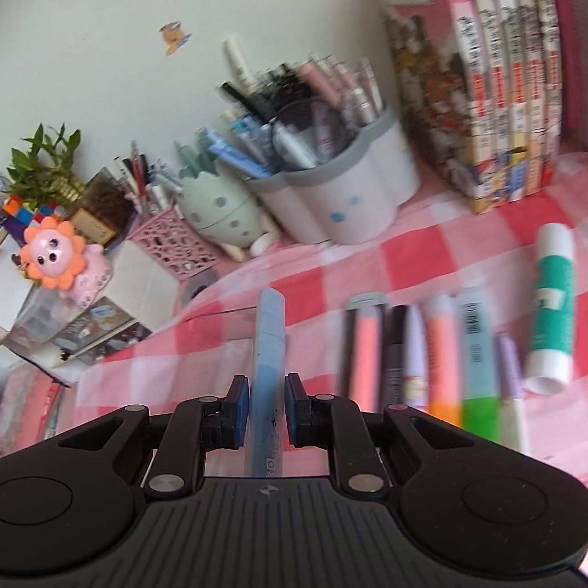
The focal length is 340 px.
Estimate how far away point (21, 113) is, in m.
0.274
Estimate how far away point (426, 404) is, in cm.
16.5
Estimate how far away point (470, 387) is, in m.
0.161
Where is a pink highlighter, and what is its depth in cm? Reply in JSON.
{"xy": [363, 391], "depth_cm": 19.6}
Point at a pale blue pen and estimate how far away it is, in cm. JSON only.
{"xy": [263, 458], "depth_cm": 11.7}
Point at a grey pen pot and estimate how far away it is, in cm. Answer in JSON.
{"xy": [345, 201], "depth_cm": 24.8}
